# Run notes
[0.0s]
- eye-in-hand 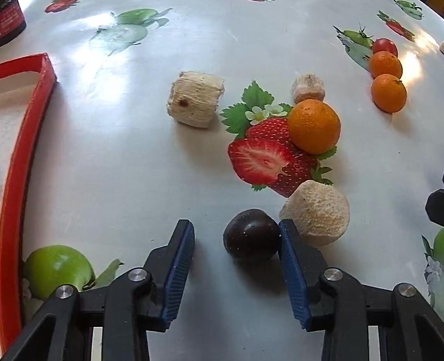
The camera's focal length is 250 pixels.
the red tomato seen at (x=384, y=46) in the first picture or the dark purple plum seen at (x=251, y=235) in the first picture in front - the dark purple plum
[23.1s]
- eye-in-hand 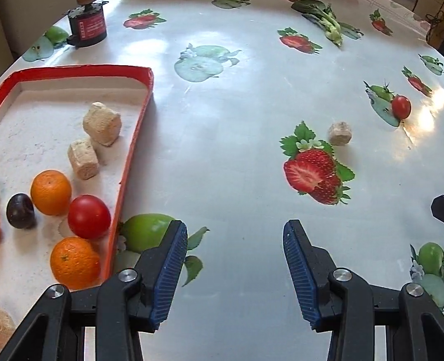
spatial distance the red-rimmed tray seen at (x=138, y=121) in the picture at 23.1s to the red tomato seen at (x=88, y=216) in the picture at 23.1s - 8.9 cm
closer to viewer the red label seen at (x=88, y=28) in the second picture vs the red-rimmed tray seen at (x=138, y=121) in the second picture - the red-rimmed tray
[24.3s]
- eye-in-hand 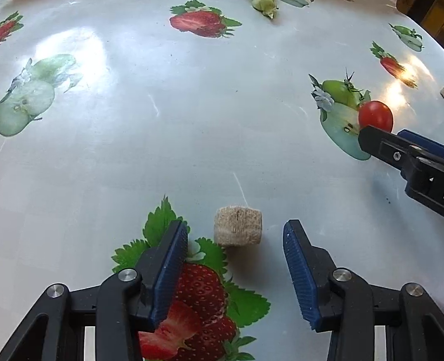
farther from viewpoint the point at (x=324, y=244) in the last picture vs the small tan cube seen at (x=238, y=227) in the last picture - the point at (x=324, y=244) in the last picture
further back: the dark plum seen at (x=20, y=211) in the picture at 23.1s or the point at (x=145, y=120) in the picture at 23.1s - the point at (x=145, y=120) in the picture at 23.1s
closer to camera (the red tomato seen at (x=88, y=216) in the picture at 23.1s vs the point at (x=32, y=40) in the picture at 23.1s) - the red tomato seen at (x=88, y=216) in the picture at 23.1s
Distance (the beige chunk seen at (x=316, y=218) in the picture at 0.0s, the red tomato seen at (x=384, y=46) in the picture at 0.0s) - 22.9 cm
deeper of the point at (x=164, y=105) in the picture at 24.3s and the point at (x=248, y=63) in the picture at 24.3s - the point at (x=248, y=63) in the picture at 24.3s
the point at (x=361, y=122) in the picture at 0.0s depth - 17.8 cm
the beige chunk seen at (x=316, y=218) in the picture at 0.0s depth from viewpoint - 10.9 cm
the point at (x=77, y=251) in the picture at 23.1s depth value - 13.9 cm
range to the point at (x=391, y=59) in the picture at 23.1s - 40.1 cm
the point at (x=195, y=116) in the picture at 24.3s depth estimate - 16.6 cm
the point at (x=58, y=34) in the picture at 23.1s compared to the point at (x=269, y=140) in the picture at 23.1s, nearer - the point at (x=269, y=140) in the picture at 23.1s
